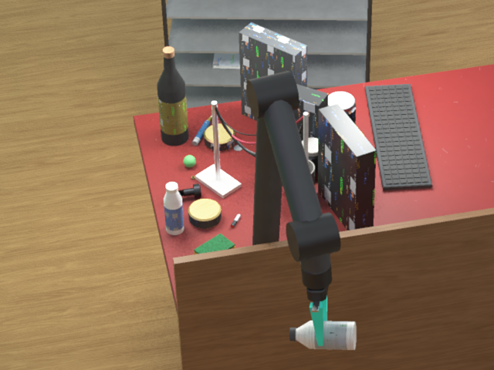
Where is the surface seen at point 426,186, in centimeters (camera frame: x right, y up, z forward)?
(47.4, -0.5, 410.0)

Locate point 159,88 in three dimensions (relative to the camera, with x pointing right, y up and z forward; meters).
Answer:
(-0.234, 0.259, 4.149)

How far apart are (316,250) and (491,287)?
0.790 metres

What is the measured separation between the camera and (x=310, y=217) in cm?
318.1

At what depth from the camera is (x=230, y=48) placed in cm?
529.2

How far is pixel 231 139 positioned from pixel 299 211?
106.5 centimetres

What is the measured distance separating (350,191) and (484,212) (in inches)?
15.32

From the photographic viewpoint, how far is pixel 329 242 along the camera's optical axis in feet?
10.401

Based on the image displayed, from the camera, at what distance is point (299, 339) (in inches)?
131.91

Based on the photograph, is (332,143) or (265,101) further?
(332,143)

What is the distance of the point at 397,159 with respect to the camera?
13.684ft

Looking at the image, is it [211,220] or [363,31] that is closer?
[211,220]

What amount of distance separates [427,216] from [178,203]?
64.7 cm

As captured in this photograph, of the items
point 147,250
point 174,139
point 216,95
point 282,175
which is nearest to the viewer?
point 282,175

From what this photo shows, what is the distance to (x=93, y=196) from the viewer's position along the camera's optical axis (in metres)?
5.404

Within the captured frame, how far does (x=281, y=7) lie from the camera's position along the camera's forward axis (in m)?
5.219

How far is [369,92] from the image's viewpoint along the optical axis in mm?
4394
